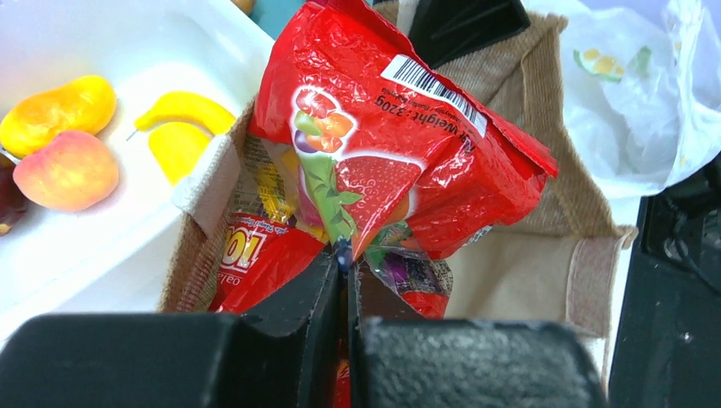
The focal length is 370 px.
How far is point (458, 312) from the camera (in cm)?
33.6
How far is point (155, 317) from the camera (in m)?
0.034
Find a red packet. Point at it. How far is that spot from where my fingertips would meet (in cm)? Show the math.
Where the fingertips would meet: at (345, 250), depth ≈ 14.9 cm
Red packet: at (417, 161), depth ≈ 12.3 cm
Ahead = object depth - fingertip depth = 12.3 - 14.9 = -2.6 cm
Right of the fingertips ≈ 2.5 cm
Down from the fingertips ≈ -3.3 cm
Distance = sqrt(ahead^2 + right^2 + down^2) = sqrt((-2.6)^2 + 2.5^2 + (-3.3)^2) = 4.9 cm
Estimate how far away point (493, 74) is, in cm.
25.2
